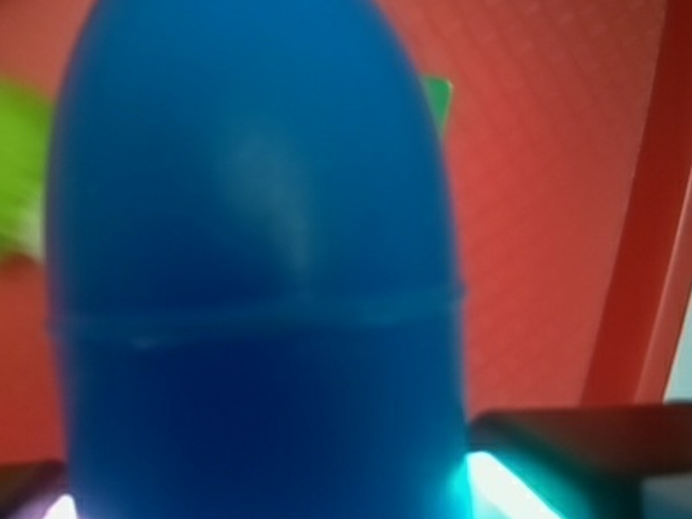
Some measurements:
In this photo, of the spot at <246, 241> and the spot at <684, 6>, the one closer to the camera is the spot at <246, 241>.
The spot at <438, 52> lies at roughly 17.4 centimetres from the camera.
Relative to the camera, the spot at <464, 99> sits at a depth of 17.7 centimetres.
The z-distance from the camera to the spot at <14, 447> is 15.8 centimetres.
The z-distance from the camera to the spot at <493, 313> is 18.5 centimetres.
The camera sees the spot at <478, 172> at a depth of 18.0 centimetres.
